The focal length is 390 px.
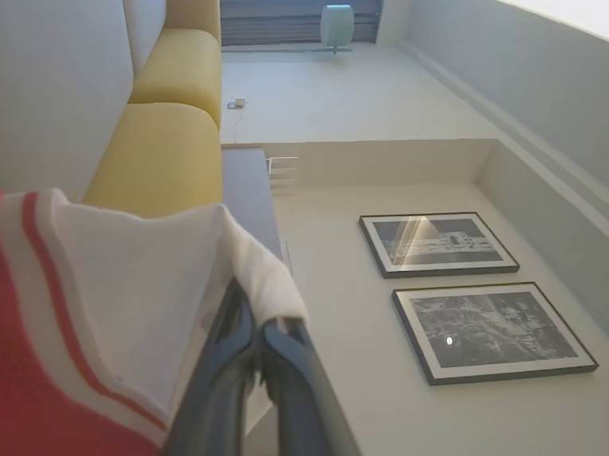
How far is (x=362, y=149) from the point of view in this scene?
2.156 metres

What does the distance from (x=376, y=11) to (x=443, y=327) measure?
3.093 metres

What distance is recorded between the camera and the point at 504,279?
5.820 feet

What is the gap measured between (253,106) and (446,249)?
1.368 meters

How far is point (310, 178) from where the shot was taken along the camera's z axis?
2185 millimetres

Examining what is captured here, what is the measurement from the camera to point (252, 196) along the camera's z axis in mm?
1663

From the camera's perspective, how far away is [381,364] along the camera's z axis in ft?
4.479

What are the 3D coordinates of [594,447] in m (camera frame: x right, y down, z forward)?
(0.884, 0.672, 1.219)

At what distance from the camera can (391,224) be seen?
1.983 meters

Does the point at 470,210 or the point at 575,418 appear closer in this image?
the point at 575,418

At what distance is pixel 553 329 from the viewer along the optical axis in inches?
61.46

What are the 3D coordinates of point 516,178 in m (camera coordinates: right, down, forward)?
(1.070, -0.251, 2.120)

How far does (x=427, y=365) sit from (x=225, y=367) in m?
1.421

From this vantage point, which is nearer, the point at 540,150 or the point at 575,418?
the point at 575,418

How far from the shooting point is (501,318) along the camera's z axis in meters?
1.562

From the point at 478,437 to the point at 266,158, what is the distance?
149.4 centimetres

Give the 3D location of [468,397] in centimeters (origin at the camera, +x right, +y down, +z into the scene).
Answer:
(53.7, 55.8, 130.5)

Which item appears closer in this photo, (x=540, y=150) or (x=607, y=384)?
(x=607, y=384)

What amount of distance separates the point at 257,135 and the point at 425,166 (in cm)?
95.6

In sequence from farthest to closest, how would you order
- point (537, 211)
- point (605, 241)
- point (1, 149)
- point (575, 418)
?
1. point (537, 211)
2. point (605, 241)
3. point (575, 418)
4. point (1, 149)

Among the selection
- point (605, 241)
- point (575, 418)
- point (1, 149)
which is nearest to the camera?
point (1, 149)

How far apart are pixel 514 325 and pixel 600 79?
47.10 inches

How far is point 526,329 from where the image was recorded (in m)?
1.536
